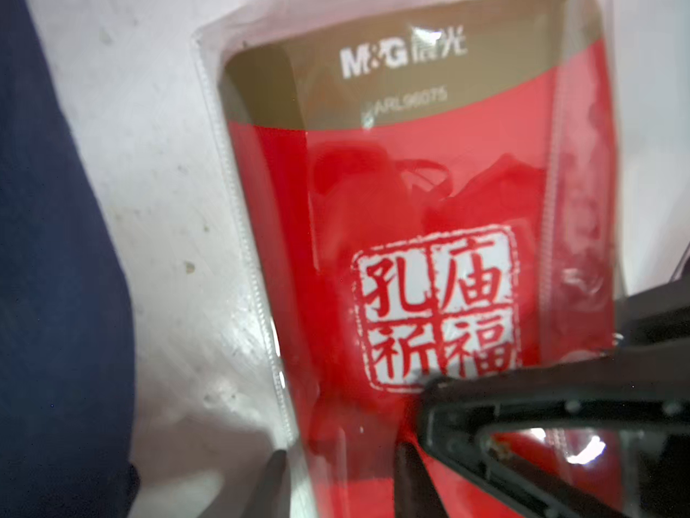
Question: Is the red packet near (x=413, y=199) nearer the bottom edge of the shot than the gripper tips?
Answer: no

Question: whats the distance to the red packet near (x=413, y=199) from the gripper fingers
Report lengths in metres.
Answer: approximately 0.069m

